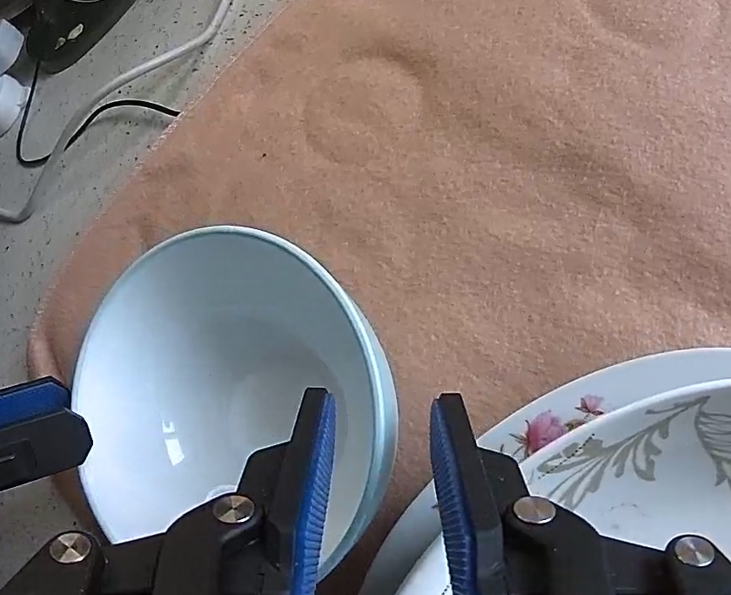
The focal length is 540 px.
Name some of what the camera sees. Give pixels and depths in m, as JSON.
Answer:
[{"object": "pale blue bowl", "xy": [232, 400], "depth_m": 0.184}, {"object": "pink towel", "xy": [589, 112], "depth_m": 0.183}]

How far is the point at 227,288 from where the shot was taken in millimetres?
162

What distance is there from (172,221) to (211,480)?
12.0cm

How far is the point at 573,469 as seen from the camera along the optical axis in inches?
4.83

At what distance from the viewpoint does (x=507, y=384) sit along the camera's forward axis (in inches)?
6.81

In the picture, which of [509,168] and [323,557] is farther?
[509,168]

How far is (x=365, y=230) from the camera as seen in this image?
0.665 ft

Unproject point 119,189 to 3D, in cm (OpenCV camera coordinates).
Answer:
(-12.1, -5.2, 24.1)

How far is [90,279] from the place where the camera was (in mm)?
241

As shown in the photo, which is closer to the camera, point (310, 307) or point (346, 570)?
point (310, 307)

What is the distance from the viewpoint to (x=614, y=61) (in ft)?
0.607

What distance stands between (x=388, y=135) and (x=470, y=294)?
0.075 metres

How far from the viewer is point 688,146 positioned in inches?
6.60

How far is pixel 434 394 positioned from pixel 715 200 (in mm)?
123

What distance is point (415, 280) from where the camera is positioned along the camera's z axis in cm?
19.2

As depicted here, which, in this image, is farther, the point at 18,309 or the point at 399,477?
the point at 18,309

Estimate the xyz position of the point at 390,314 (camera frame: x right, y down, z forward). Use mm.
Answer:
(9, 6, 192)

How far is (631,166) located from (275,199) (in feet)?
0.464
